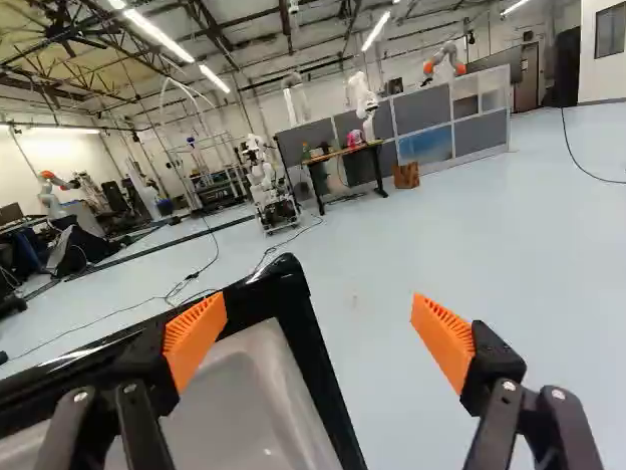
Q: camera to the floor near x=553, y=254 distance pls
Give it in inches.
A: About 49.5in.
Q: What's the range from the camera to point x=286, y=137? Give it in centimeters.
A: About 340.5cm.
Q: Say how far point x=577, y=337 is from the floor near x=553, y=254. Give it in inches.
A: About 25.9in.
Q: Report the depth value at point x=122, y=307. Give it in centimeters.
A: About 227.6cm.
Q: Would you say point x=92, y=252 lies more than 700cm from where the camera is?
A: No.
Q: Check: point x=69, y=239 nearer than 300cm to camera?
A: No.
